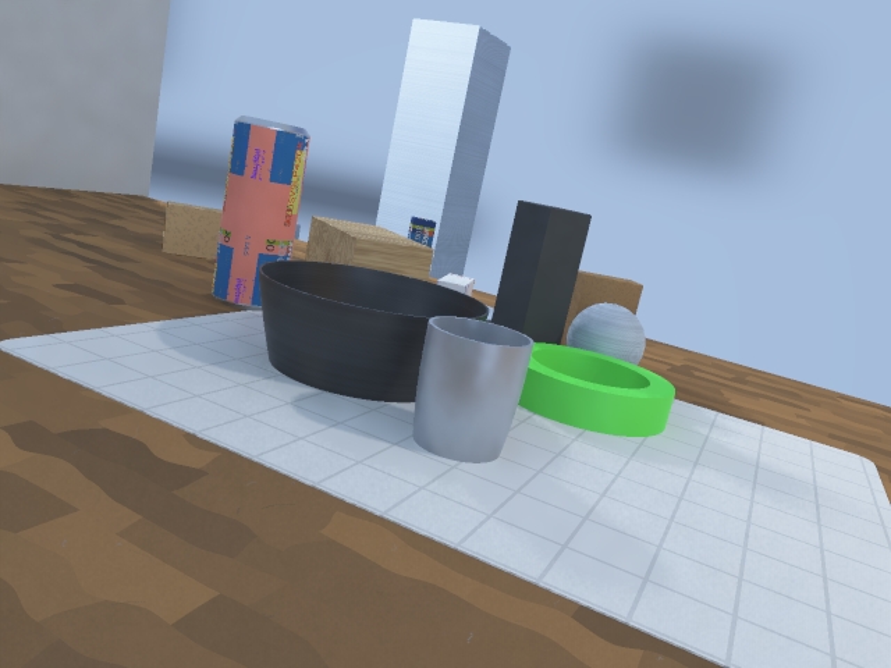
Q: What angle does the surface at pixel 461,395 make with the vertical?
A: Around 3 deg
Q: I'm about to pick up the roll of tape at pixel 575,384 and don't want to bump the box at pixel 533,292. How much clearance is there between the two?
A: Around 1 centimetre
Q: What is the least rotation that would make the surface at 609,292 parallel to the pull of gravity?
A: Around 0 deg
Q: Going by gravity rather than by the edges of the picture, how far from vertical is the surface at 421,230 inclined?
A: Around 1 deg
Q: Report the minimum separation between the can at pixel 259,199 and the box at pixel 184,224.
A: Around 14 centimetres
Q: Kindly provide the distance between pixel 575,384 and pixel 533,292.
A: Around 11 centimetres
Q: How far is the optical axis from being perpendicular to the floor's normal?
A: Around 12 deg
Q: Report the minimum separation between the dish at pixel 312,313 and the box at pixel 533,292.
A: Around 5 centimetres
